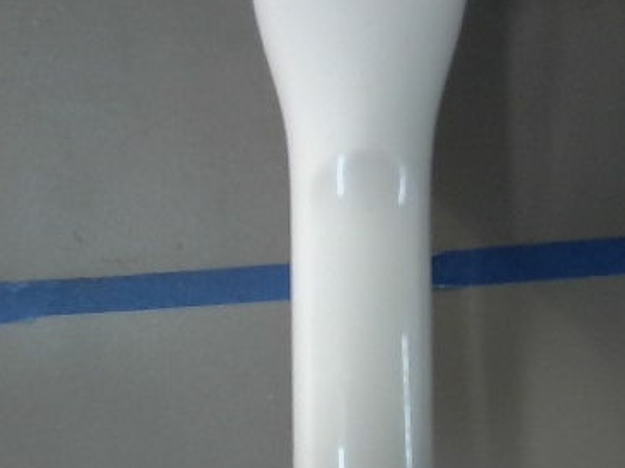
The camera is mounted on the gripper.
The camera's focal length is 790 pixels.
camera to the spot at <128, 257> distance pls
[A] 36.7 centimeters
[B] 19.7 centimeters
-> B
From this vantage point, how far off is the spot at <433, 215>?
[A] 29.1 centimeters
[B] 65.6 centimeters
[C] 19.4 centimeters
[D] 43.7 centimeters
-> C
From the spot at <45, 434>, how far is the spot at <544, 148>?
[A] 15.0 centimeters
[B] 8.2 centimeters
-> A
